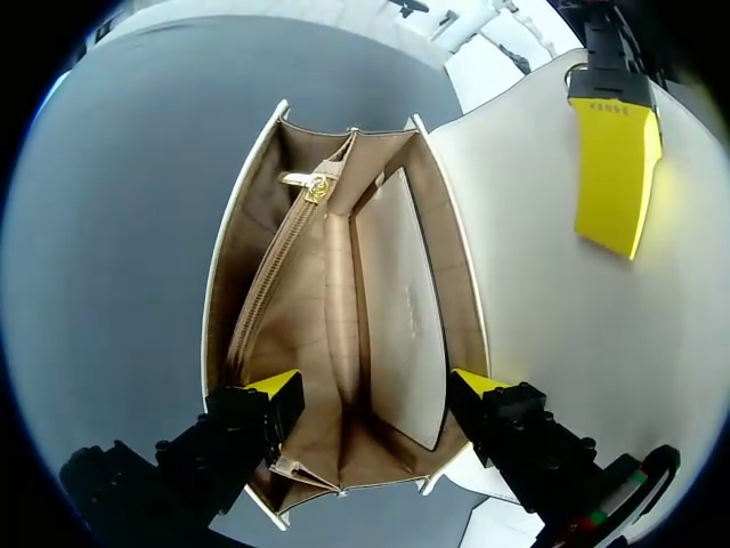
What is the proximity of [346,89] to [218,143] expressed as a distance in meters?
0.181

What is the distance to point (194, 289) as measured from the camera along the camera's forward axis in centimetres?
14.2

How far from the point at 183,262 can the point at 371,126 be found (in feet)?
0.811

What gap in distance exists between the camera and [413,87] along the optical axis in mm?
309

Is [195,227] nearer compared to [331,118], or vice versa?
[195,227]

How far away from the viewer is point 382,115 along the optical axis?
0.852 feet

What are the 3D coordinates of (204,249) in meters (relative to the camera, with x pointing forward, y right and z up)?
(0.149, -0.133, 0.026)

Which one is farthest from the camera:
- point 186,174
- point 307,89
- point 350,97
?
point 350,97

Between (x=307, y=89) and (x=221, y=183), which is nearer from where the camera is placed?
(x=221, y=183)

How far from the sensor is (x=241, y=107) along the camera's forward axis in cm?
17.1

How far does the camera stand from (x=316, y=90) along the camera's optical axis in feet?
0.711

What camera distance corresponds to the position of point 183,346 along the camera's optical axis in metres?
0.131

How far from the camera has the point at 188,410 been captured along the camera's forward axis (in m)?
0.122

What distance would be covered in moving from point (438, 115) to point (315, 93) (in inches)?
8.32

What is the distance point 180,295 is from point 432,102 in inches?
17.57

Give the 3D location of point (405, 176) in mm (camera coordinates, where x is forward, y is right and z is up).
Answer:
(133, 17, 63)

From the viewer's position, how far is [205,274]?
0.487 ft

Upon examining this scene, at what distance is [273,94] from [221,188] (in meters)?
0.137

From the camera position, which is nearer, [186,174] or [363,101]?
[186,174]

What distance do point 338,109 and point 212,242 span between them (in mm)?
206

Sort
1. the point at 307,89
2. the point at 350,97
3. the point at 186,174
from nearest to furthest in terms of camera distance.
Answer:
1. the point at 186,174
2. the point at 307,89
3. the point at 350,97

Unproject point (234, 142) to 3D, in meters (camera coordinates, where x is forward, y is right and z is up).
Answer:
(0.167, -0.133, 0.131)

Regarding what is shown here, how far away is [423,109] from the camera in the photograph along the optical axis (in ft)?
1.006
